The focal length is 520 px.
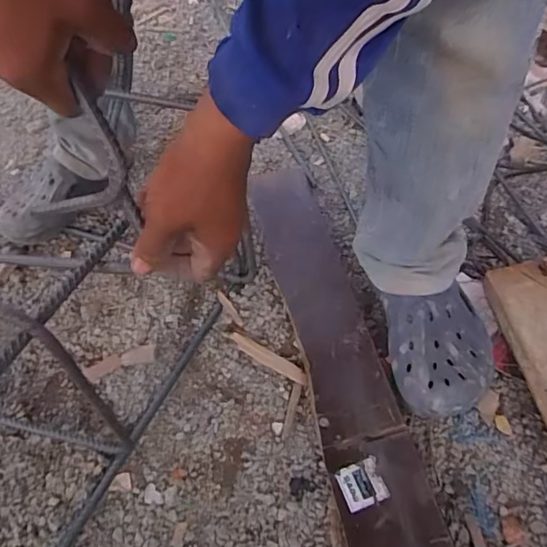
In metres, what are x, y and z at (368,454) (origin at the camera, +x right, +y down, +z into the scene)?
(0.094, 0.180, 0.519)

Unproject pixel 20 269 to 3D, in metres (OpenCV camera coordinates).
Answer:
(-0.377, -0.006, 0.777)

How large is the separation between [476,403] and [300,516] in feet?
0.709

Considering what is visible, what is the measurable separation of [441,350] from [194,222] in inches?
13.39

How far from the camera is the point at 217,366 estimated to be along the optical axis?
63.6cm

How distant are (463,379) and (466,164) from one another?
0.227 m

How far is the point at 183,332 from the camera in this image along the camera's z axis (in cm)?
67.9

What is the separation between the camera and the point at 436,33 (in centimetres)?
34.2

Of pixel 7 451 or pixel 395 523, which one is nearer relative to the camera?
pixel 395 523

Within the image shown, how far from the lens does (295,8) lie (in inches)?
10.76

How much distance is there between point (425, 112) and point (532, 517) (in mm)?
384

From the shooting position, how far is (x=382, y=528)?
471mm

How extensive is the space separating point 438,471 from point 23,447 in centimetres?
45.2

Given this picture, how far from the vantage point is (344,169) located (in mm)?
862

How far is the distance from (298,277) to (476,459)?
0.994 feet

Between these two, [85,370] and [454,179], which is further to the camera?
[85,370]

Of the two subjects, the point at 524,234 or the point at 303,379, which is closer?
the point at 303,379

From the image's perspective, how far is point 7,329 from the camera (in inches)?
28.12

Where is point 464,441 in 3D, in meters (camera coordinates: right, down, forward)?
(0.198, 0.174, 0.540)

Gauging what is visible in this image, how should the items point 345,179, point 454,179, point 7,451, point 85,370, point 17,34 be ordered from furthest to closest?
1. point 345,179
2. point 85,370
3. point 7,451
4. point 454,179
5. point 17,34

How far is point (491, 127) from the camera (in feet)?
1.331

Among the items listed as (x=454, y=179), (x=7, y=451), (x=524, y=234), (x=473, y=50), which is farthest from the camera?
(x=524, y=234)

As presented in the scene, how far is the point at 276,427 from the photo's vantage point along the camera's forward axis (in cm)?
57.2
